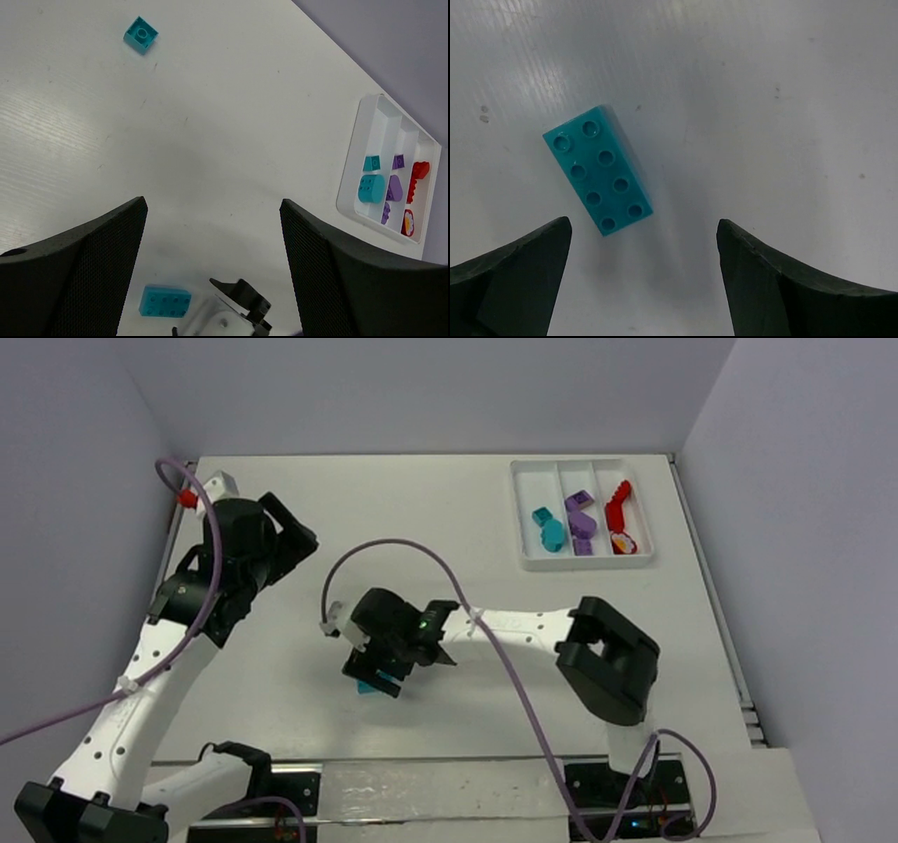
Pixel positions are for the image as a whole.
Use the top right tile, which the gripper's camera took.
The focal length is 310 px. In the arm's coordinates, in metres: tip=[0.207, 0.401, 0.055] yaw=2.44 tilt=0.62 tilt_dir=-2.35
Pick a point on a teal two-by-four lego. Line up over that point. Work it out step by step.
Teal two-by-four lego: at (599, 172)
Going straight down, the gripper lands at: (642, 214)
Gap right in the picture: about -0.022 m
Gap up in the picture: about 0.023 m
Picture right, in the arm's axes = (cos(yaw), sin(yaw)) = (cos(2.44), sin(2.44)) = (-0.764, 0.645)
Picture up, in the arm's axes = (-sin(yaw), cos(yaw)) = (-0.645, -0.764)
Move = gap right * picture right + gap up * picture up = -0.022 * (-0.764, 0.645) + 0.023 * (-0.645, -0.764) = (0.002, -0.032) m
New position = tip + move = (0.207, 0.401) + (0.002, -0.032) = (0.209, 0.369) m
Length of the move = sqrt(0.002^2 + (-0.032)^2) = 0.032 m
Lined up already (within 0.02 m)? 0.032 >= 0.02, so no
